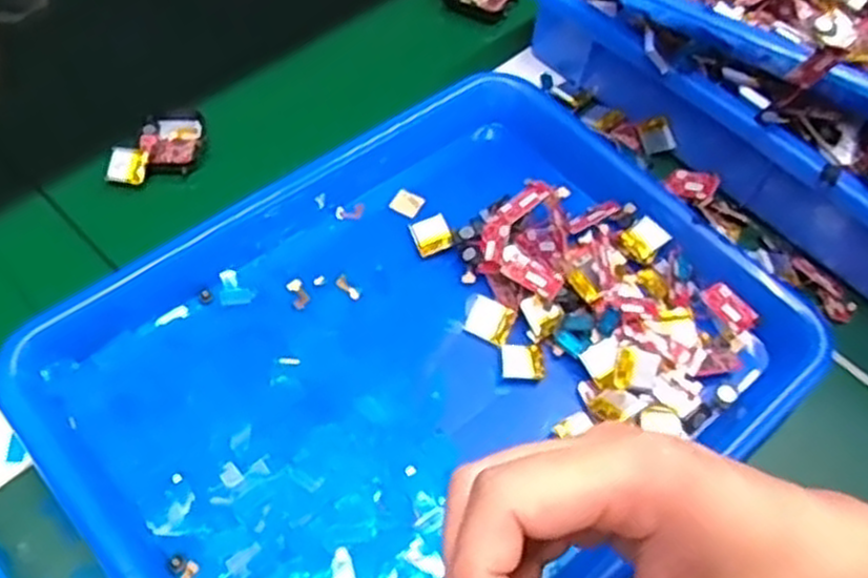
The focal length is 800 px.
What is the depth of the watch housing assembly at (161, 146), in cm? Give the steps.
Edges: (107, 164), (206, 136)
Real size ≈ 5.9 cm
Size in pixels = √((206 − 107)² + (164 − 136)²) = 103 px
Distance = focal length × real size ÷ size in pixels = 800 × 5.9 ÷ 103 = 45.8 cm
